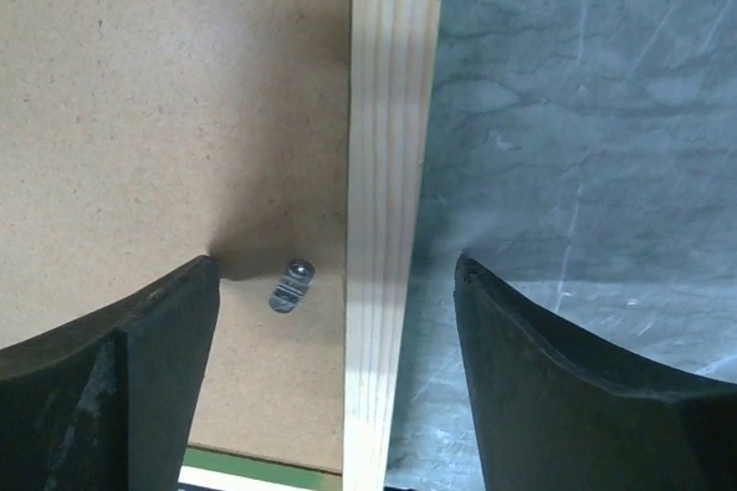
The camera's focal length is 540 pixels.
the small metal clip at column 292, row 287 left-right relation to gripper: left
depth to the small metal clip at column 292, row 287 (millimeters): 159
